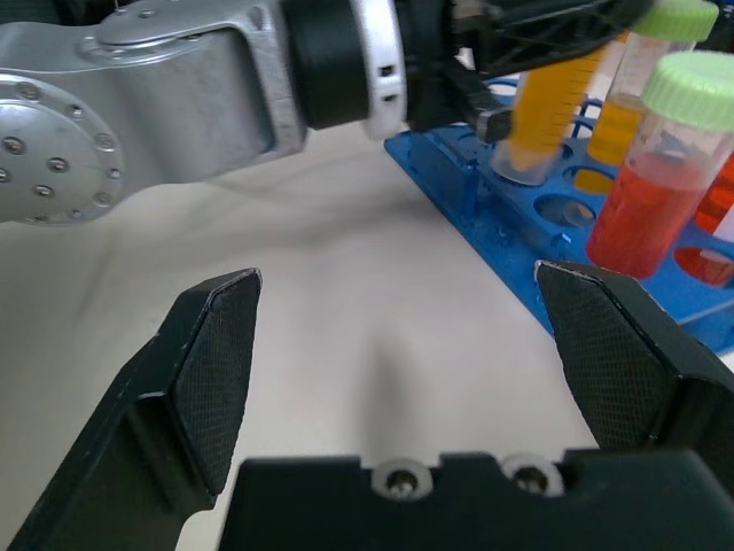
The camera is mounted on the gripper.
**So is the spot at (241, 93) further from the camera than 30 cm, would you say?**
No

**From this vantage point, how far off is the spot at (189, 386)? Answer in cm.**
6.5

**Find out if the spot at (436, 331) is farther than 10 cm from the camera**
Yes

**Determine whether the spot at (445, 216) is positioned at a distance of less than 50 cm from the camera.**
Yes

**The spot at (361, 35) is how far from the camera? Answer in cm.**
14.2

